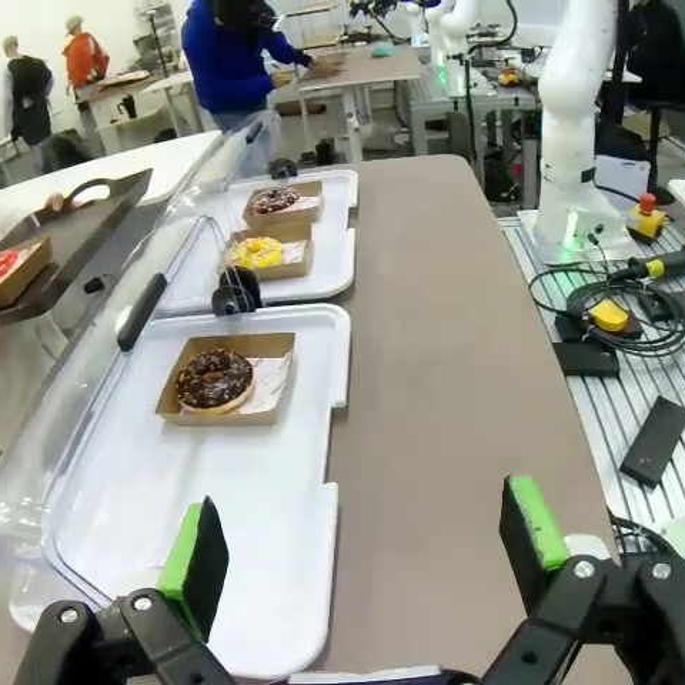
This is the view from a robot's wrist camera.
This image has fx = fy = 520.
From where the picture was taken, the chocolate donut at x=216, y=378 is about 57.5 centimeters away.
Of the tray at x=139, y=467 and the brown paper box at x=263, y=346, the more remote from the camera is the brown paper box.
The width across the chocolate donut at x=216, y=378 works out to 8.5 centimeters.
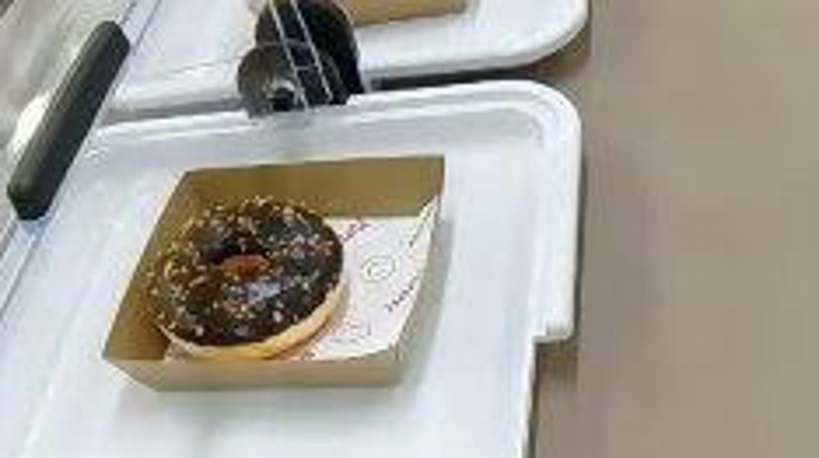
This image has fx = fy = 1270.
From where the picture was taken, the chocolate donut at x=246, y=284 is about 57.2 centimeters away.
